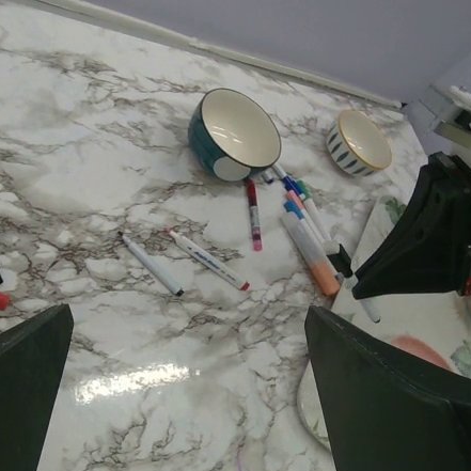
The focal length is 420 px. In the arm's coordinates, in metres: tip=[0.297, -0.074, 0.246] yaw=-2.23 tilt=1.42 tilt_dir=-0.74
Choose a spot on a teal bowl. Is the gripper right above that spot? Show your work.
Teal bowl: pixel (235, 141)
Where the gripper would land: (59, 414)
Offset right in the picture ≈ 0.132 m
Offset up in the picture ≈ 0.296 m
Picture right, in the arm's axes = (cos(yaw), sin(yaw)) = (cos(-2.23), sin(-2.23)) = (-0.612, -0.790)
Picture up, in the arm's axes = (-sin(yaw), cos(yaw)) = (0.790, -0.612)
Move = offset right × picture right + offset up × picture up = 0.132 × (-0.612, -0.790) + 0.296 × (0.790, -0.612) = (0.153, -0.285) m
Goal = tip + move = (0.297, -0.074) + (0.153, -0.285) = (0.450, -0.359) m
Distance to move = √(0.153² + (-0.285)²) = 0.323 m
Lined up (within 0.02 m)? 0.323 ≥ 0.02, so no
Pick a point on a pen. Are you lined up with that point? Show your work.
Pen: pixel (163, 277)
Where the gripper would land: (59, 414)
Offset right in the picture ≈ 0.078 m
Offset up in the picture ≈ 0.136 m
Picture right, in the arm's axes = (cos(yaw), sin(yaw)) = (cos(-2.23), sin(-2.23)) = (-0.612, -0.790)
Picture up, in the arm's axes = (-sin(yaw), cos(yaw)) = (0.790, -0.612)
Move = offset right × picture right + offset up × picture up = 0.078 × (-0.612, -0.790) + 0.136 × (0.790, -0.612) = (0.060, -0.145) m
Goal = tip + move = (0.297, -0.074) + (0.060, -0.145) = (0.357, -0.219) m
Distance to move = √(0.060² + (-0.145)²) = 0.157 m
Lined up (within 0.02 m)? 0.157 ≥ 0.02, so no
